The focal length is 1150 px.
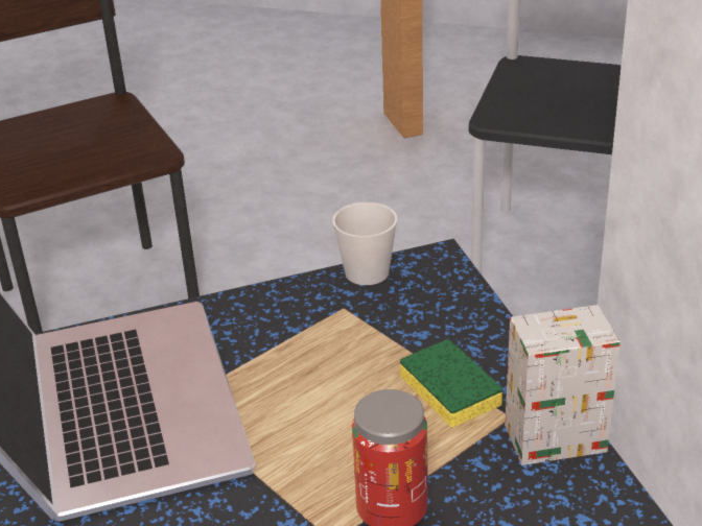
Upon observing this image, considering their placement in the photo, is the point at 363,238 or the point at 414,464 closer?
the point at 414,464

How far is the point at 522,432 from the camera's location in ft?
4.159

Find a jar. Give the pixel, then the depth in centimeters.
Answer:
[390, 458], 115.2 centimeters

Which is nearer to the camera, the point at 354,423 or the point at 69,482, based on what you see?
the point at 354,423

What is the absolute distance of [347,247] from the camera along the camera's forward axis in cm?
155.6

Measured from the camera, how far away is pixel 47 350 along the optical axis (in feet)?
4.855

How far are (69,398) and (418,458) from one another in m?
0.474

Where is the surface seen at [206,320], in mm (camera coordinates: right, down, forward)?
(-192, 77, 1517)

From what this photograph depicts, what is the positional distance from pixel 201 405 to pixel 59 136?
4.805 feet

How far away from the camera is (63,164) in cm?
256.2

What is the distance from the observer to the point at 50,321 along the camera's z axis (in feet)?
9.343

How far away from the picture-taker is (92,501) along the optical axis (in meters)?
1.257

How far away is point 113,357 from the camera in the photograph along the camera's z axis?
1.462m

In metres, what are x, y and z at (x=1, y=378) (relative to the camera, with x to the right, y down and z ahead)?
(-0.394, 0.130, 1.291)

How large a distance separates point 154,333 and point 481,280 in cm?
45.3

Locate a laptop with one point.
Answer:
[87,397]

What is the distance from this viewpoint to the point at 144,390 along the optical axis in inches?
55.28

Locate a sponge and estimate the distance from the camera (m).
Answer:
(450,382), 1.370 m

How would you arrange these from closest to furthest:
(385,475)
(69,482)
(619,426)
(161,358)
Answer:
(385,475), (69,482), (161,358), (619,426)

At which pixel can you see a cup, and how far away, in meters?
[366,250], 1.548 meters

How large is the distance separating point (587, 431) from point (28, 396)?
65.0 centimetres
